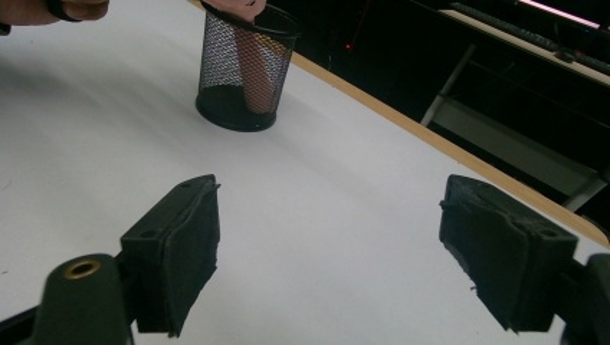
point (133, 293) camera range	6.1 centimeters
point (397, 104) camera distance	169.4 centimeters
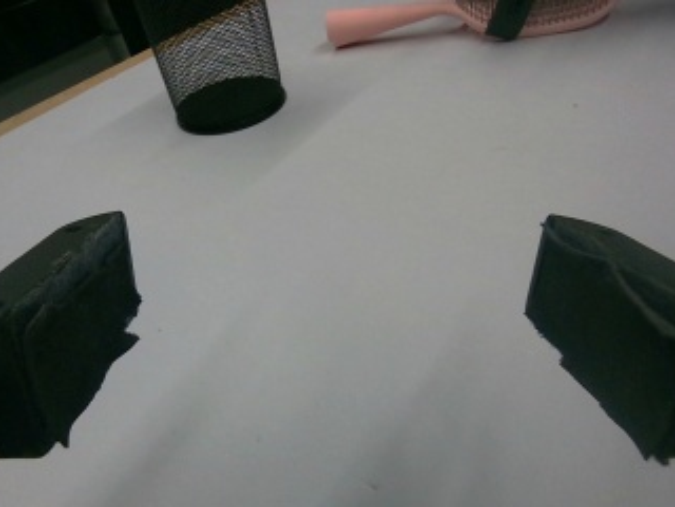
point (100, 366) camera range	7.9 centimeters
point (247, 233) camera distance	22.1 centimeters
